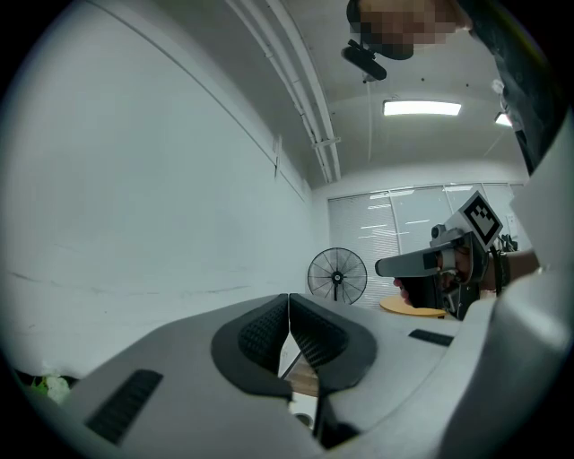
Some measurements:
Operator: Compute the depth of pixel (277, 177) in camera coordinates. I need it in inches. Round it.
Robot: 52 in
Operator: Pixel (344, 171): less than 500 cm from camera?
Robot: yes
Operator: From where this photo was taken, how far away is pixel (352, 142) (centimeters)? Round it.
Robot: 238 cm
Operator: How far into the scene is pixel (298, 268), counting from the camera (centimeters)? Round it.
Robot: 155 cm
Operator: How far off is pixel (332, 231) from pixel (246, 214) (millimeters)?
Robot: 1763 mm
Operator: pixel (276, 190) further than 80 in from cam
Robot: no
